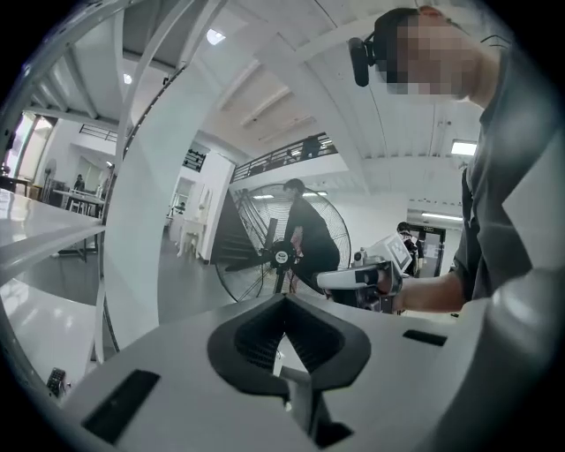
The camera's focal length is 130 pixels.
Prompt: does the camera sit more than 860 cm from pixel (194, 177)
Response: No

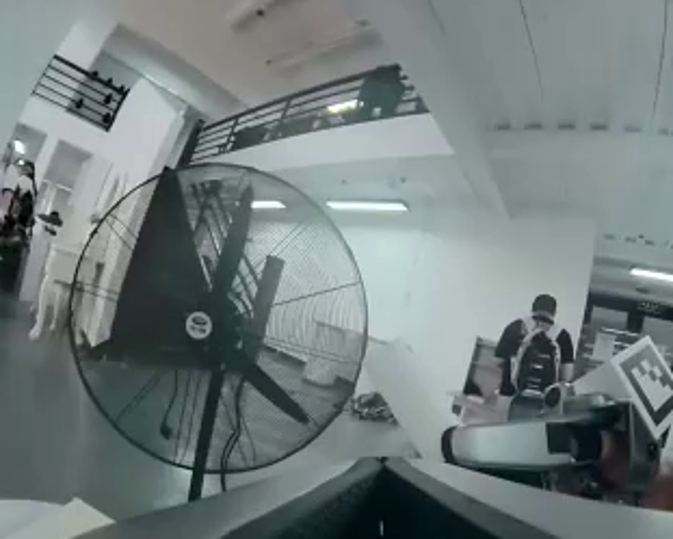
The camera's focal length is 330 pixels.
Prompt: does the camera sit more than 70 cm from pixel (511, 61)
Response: Yes

